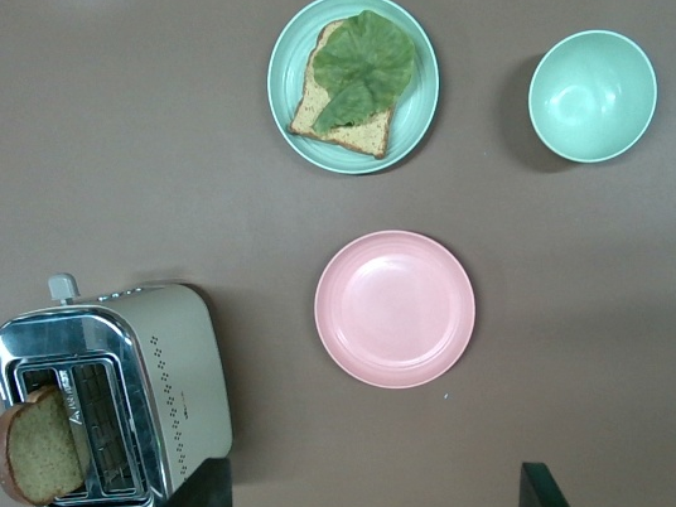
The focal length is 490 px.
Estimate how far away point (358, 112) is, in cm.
55.3
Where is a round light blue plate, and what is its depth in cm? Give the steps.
Pixel: (416, 109)
Opposite edges: (268, 85), (438, 85)
Size in the image = 438 − 268 = 170 px
True size ≈ 19.9 cm
Depth = focal length × true size / size in the image = 490 × 19.9 / 170 = 57.4 cm
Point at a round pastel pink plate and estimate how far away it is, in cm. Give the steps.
Pixel: (394, 304)
Opposite edges: (315, 309), (474, 309)
Size in the image = 474 − 315 = 159 px
True size ≈ 20.0 cm
Depth = focal length × true size / size in the image = 490 × 20.0 / 159 = 61.6 cm
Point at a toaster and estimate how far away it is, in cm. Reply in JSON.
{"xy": [130, 356], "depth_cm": 47.1}
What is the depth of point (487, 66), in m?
0.571
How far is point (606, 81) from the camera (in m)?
0.550
